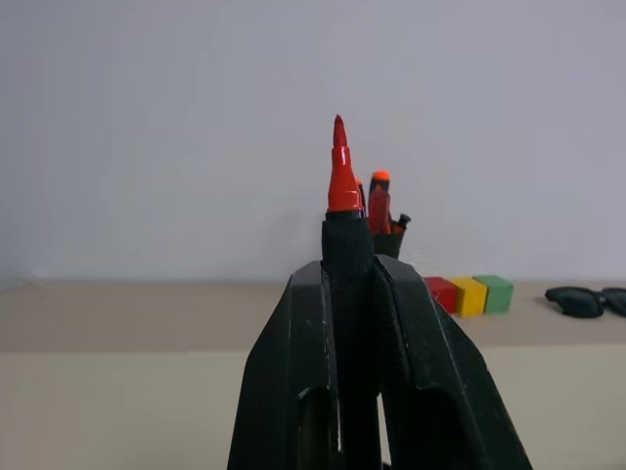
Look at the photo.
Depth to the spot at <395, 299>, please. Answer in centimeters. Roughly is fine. 7 centimeters
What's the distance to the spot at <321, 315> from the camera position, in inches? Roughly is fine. 3 inches
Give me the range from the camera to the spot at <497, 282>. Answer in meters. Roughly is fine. 0.54 meters
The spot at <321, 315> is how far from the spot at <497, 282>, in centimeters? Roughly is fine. 53 centimeters
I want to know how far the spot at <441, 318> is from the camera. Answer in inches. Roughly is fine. 3 inches
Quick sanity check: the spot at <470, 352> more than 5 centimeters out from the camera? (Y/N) Y
